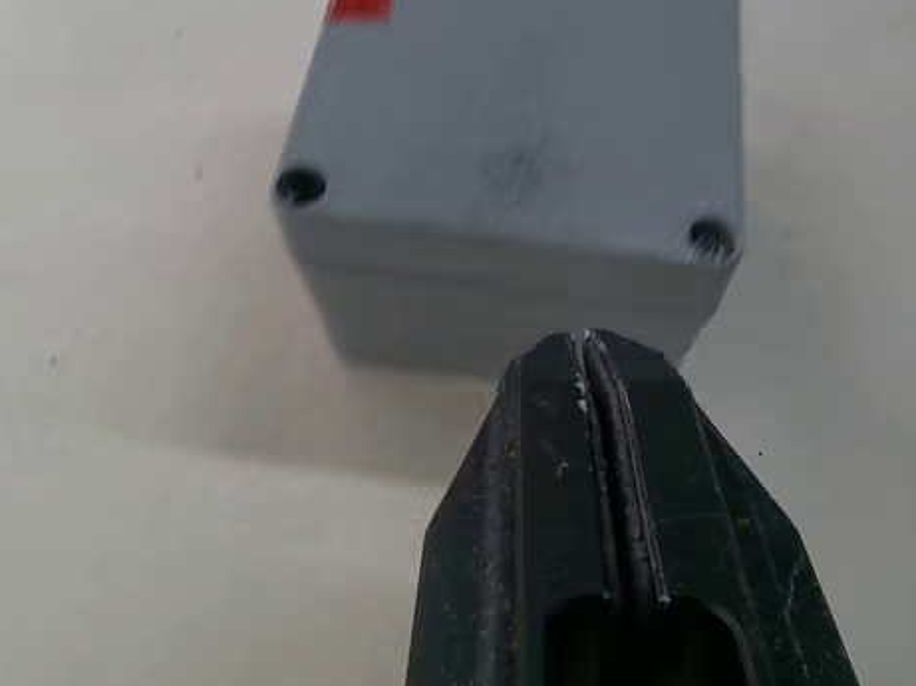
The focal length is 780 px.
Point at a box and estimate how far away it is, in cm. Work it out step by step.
Position in the image: (511, 166)
Edges: (296, 112), (742, 165)
Apparent span = sqrt((742 - 296)^2 + (165 - 112)^2) = 449 px
Actual span ≈ 7.0 cm
Depth = focal length * actual span / apparent span = 780 * 7.0 / 449 = 12.2 cm
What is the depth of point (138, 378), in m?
0.162
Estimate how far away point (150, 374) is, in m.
0.163
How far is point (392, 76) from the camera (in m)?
0.127
